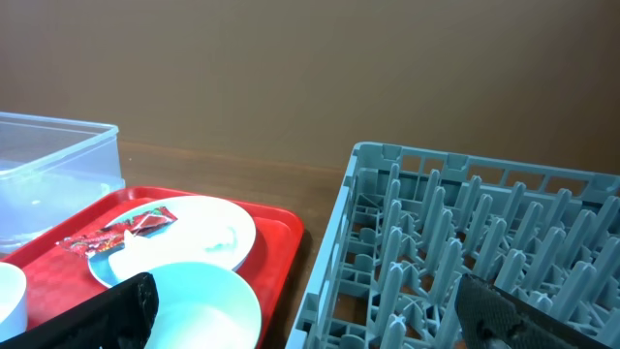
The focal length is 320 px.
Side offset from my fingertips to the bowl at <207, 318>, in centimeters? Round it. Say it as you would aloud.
left by nine centimetres
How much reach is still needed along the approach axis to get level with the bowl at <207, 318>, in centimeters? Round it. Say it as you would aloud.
thirteen centimetres
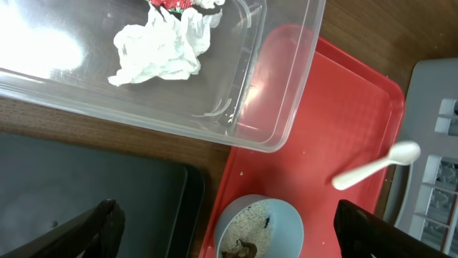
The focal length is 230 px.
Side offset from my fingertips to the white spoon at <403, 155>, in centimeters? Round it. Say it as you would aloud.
right by thirty centimetres
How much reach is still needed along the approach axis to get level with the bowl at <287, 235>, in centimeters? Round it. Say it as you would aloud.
fifteen centimetres
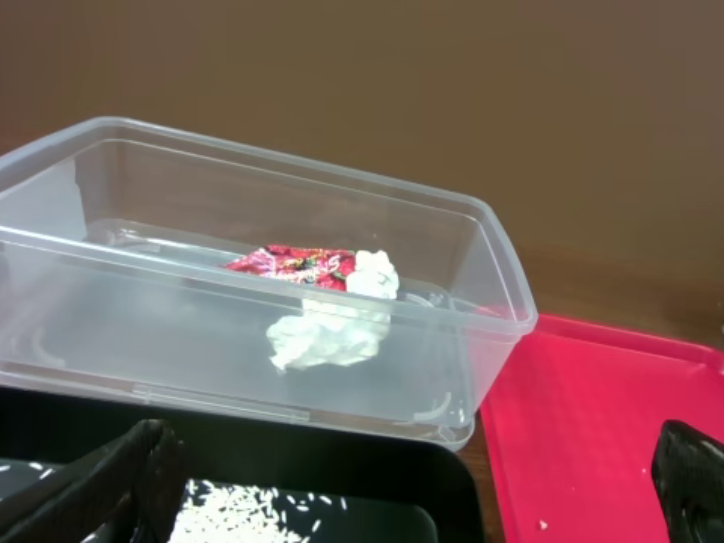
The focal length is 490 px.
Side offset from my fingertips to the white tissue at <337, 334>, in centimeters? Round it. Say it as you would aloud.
left by four centimetres
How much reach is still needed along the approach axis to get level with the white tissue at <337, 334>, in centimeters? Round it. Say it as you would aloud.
fifteen centimetres
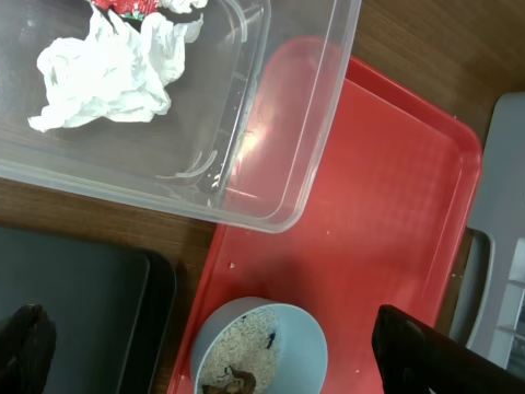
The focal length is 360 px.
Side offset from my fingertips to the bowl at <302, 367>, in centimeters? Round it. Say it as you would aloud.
right by eight centimetres
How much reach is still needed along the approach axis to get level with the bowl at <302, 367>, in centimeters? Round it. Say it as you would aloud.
fifteen centimetres
